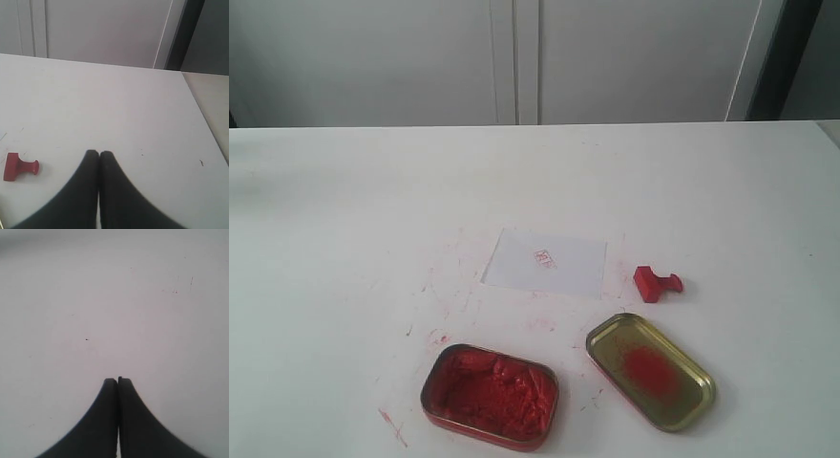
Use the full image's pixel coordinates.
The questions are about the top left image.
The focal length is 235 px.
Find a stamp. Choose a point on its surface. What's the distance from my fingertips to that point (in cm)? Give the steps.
Where the fingertips would meet: at (98, 167), depth ≈ 12.0 cm
Stamp: at (19, 167), depth ≈ 39.6 cm
Ahead = object depth - fingertip depth = 39.6 - 12.0 = 27.6 cm
Right of the fingertips ≈ -13.3 cm
Down from the fingertips ≈ 7.3 cm
Distance = sqrt(ahead^2 + right^2 + down^2) = sqrt(27.6^2 + (-13.3)^2 + 7.3^2) = 31.5 cm
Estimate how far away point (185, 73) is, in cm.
73.5
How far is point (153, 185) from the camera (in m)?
0.408
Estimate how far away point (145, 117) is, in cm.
54.6
